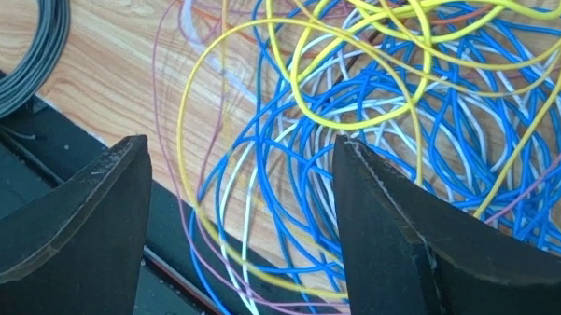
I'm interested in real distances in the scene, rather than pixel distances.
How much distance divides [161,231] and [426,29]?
17.5cm

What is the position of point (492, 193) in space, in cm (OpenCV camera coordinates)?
(7.8, 1.3, 23.2)

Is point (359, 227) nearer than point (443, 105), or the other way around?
point (359, 227)

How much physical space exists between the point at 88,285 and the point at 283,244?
0.197 m

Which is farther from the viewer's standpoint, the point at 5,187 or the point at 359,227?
the point at 5,187

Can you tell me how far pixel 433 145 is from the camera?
0.802 feet

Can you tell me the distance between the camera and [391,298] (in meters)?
0.093

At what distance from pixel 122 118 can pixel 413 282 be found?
288 mm

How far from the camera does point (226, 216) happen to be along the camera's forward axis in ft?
1.001

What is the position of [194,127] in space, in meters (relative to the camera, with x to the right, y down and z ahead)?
(-0.046, -0.017, 0.322)

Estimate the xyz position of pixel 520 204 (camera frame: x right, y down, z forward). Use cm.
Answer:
(9.1, 1.7, 23.8)

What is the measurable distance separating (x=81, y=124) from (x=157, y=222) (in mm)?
82

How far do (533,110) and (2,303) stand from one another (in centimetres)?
22.0

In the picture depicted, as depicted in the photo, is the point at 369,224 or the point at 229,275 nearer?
the point at 369,224

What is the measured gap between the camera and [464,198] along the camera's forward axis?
254mm

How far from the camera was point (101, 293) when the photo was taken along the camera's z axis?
0.337ft

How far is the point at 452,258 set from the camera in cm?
7.5

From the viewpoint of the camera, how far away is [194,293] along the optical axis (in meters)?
0.310

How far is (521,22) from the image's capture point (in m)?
0.258

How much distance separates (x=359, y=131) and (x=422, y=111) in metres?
0.030

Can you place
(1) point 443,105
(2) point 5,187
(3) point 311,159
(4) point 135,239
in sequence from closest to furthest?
1. (4) point 135,239
2. (1) point 443,105
3. (3) point 311,159
4. (2) point 5,187

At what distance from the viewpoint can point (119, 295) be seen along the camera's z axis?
4.56 inches

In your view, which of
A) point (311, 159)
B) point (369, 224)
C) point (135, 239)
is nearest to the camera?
point (369, 224)
